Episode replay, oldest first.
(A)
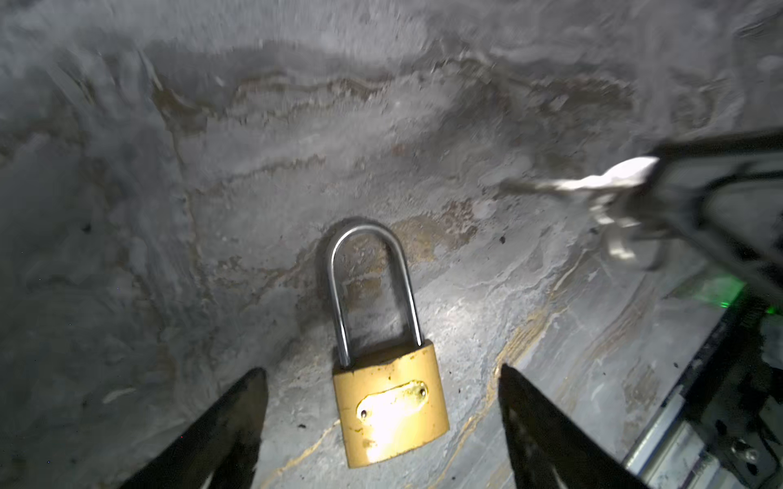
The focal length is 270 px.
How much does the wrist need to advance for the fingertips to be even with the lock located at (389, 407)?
1.0 inches
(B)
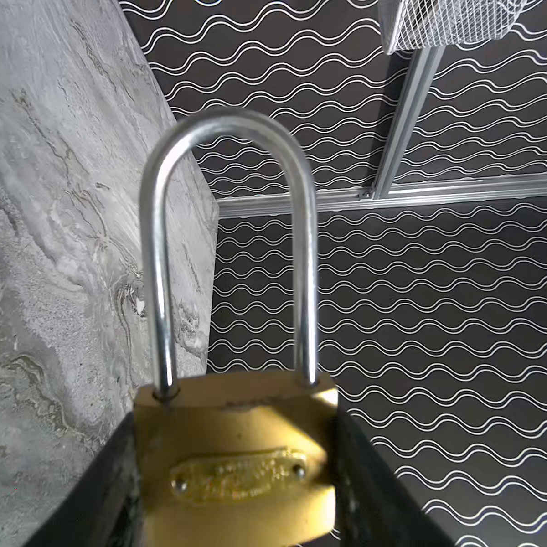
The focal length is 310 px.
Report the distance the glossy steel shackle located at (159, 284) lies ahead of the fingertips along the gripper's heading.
0.6 inches
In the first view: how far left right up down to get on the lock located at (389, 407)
right by 0.1 inches and down by 2.0 inches
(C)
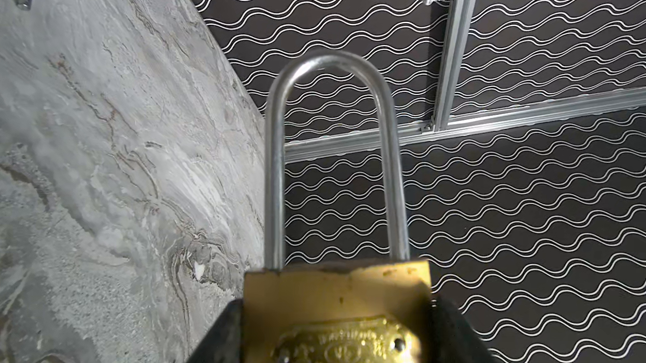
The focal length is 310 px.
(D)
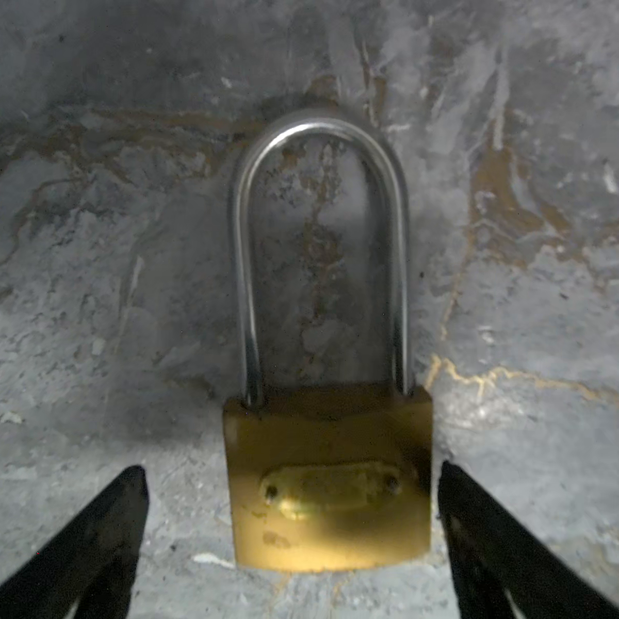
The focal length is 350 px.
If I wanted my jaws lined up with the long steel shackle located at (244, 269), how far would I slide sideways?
left by 0.5 inches
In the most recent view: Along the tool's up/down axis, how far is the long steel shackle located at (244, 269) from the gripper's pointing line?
up by 1.9 inches
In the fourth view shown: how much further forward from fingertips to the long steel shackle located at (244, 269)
1.1 inches
